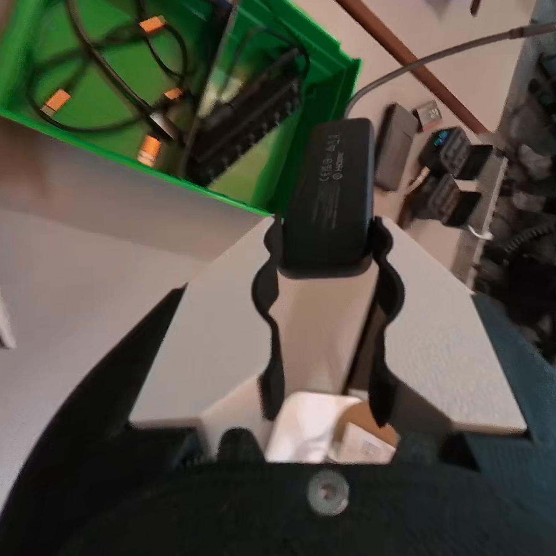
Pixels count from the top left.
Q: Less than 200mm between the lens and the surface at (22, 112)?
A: no
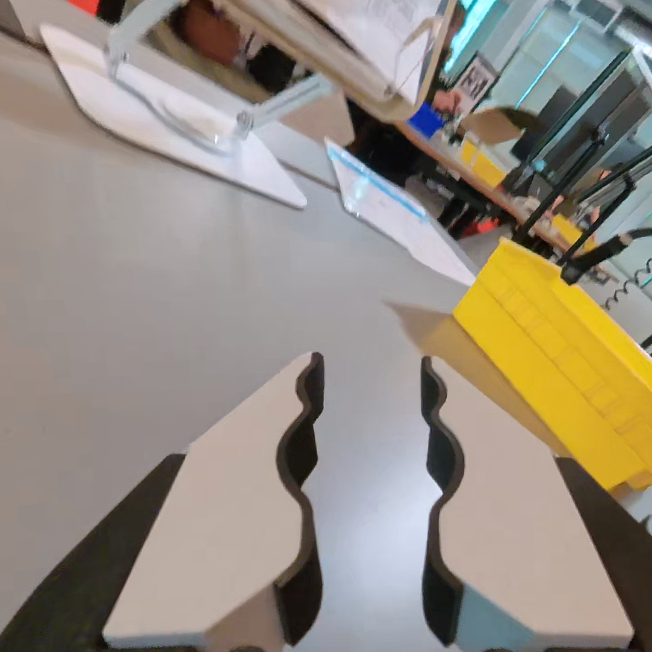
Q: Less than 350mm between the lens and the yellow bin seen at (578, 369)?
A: no
